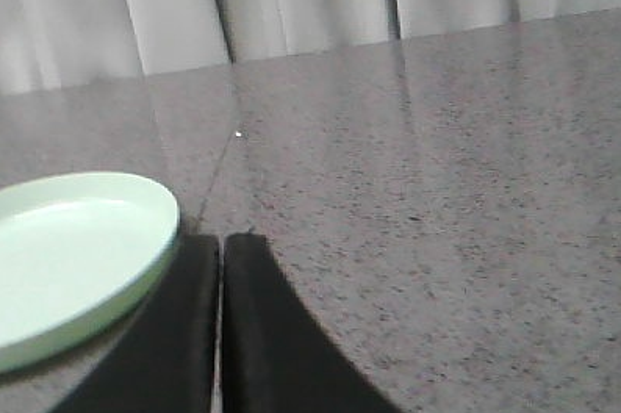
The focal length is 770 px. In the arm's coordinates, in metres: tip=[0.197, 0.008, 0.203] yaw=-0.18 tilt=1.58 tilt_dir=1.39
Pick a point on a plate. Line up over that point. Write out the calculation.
Plate: at (13, 272)
Spot straight below the gripper: below the picture
Error right in the picture ≈ -0.152 m
Error up in the picture ≈ 0.280 m
Picture right, in the arm's axes = (cos(yaw), sin(yaw)) = (cos(-0.18), sin(-0.18)) = (0.984, -0.179)
Picture up, in the arm's axes = (-sin(yaw), cos(yaw)) = (0.179, 0.984)
Move = error right · picture right + error up · picture up = -0.152 · (0.984, -0.179) + 0.280 · (0.179, 0.984) = (-0.099, 0.303) m
Goal = tip + move = (0.197, 0.008) + (-0.099, 0.303) = (0.098, 0.311) m
Distance to move = √((-0.099)² + 0.303²) = 0.319 m
Already lined up (within 0.02 m)? 0.319 ≥ 0.02, so no
